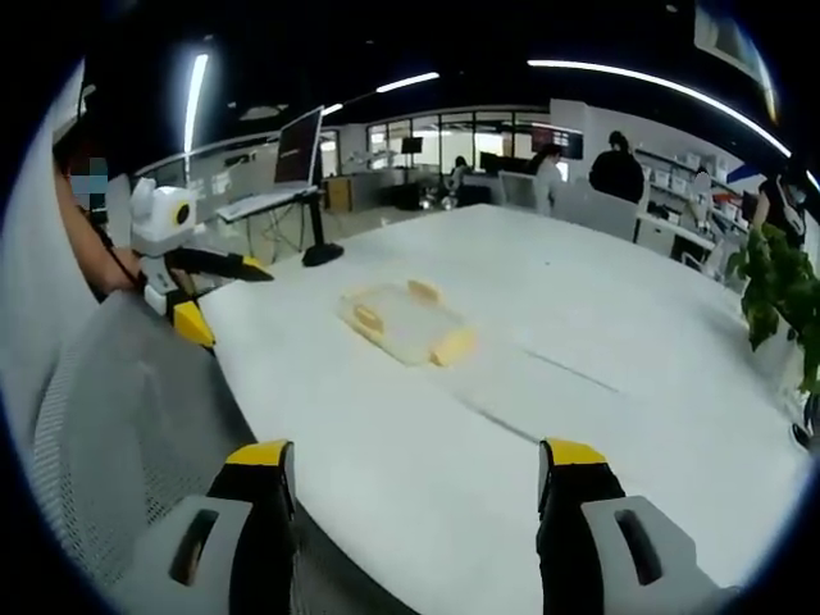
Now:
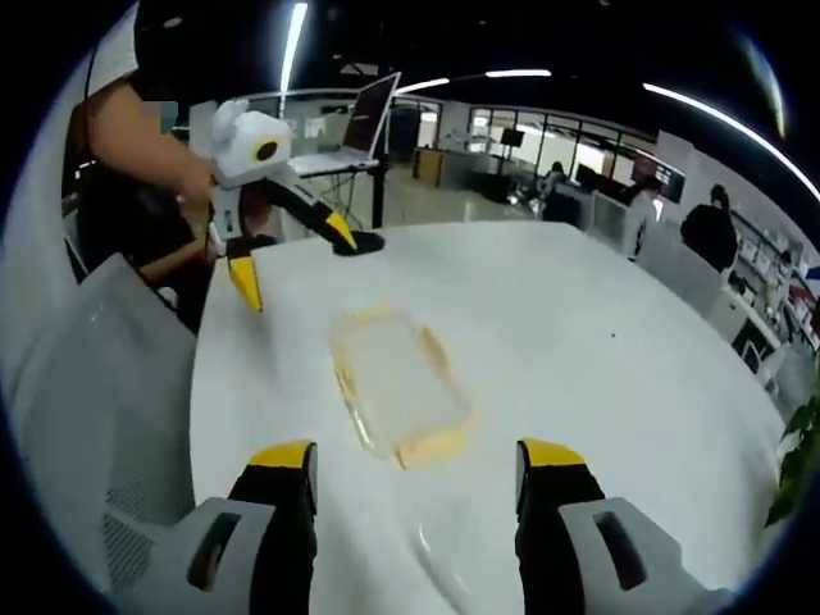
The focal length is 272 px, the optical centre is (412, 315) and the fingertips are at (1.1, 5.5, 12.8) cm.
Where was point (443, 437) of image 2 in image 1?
[456, 336]
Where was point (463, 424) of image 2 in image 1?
[466, 327]
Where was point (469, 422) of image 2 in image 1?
[470, 325]
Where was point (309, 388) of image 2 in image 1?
[338, 348]
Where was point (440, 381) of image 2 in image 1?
[435, 310]
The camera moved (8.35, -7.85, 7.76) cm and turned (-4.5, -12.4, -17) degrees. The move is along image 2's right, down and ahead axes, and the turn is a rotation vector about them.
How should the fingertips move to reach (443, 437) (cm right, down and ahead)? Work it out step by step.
Same point in image 1: (456, 336)
Lens distortion: too large to triangulate
Estimated depth: about 22.6 cm
Right of the camera: about 2.7 cm
Down from the camera: about 10.9 cm
From the fingertips = (right, down, depth) - fingertips = (2.7, 10.9, 22.6) - (1.1, 5.5, 12.8) = (1.6, 5.4, 9.8) cm
If I closed now, would that point be between the fingertips? no
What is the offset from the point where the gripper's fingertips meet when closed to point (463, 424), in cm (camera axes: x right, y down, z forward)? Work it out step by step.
Same point in image 1: (466, 327)
Lens distortion: too large to triangulate
Estimated depth: about 23.8 cm
Right of the camera: about 4.7 cm
Down from the camera: about 10.2 cm
From the fingertips = (right, down, depth) - fingertips = (4.7, 10.2, 23.8) - (1.1, 5.5, 12.8) = (3.6, 4.7, 11.0) cm
If I closed now, would that point be between the fingertips? no
